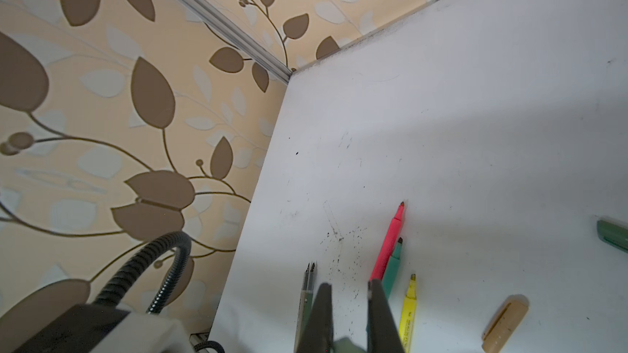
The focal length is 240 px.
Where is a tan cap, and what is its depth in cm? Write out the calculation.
Pixel: (505, 324)
Opposite edges: (484, 351), (520, 301)
Span in pixels = sqrt((520 - 484)^2 + (351 - 301)^2) = 62 px
Real span ≈ 5.7 cm
Distance from the camera = focal length * real span / span in pixels = 240 * 5.7 / 62 = 22.1 cm
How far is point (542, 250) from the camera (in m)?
0.24
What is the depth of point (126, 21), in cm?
53.9
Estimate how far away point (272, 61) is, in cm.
77.7
